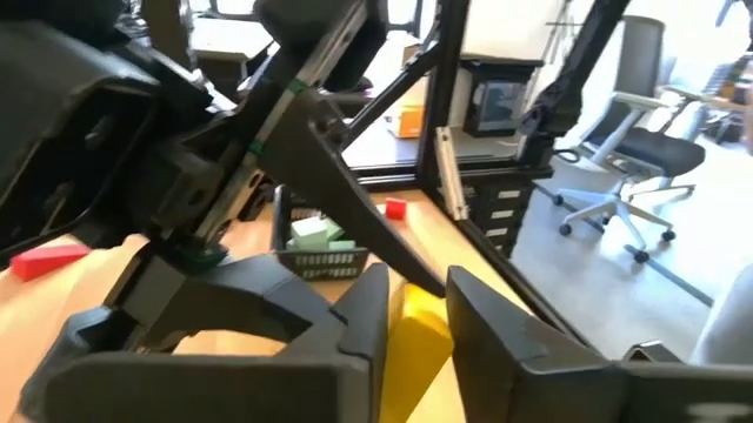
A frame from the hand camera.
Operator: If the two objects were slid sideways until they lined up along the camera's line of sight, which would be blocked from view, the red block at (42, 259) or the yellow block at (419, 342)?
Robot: The red block.
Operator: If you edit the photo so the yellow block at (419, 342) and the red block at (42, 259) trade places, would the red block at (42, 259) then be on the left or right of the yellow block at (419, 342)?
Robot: Right.
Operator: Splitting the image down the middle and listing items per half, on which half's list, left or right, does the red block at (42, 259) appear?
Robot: Left.
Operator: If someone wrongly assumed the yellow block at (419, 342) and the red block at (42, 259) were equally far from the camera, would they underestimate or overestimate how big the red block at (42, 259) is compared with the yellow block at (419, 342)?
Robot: Underestimate.
